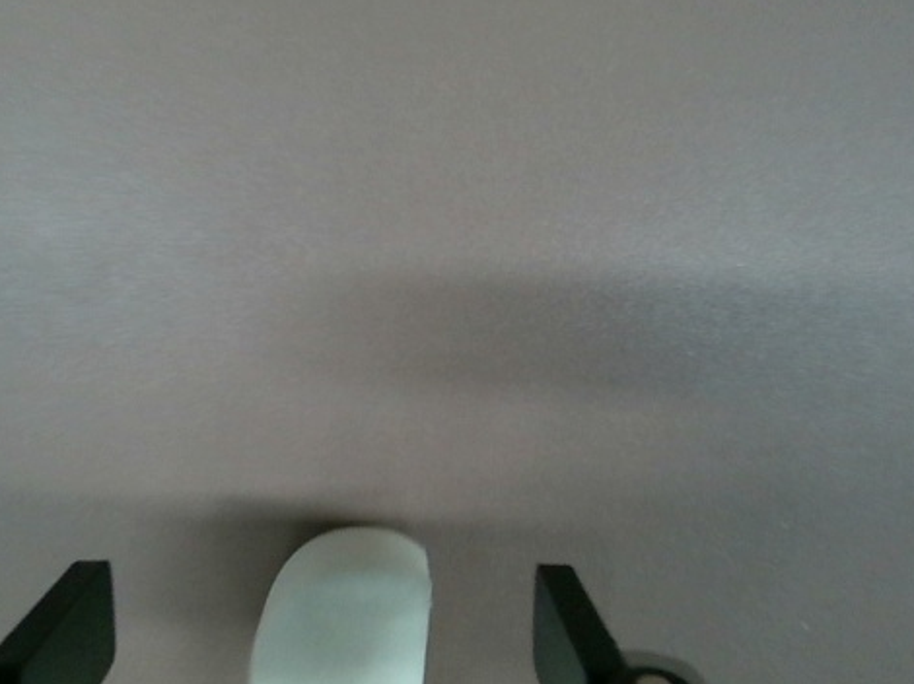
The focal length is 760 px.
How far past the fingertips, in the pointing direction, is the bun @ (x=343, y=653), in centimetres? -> 0.9 centimetres.
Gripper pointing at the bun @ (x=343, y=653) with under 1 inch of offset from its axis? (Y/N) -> Y.
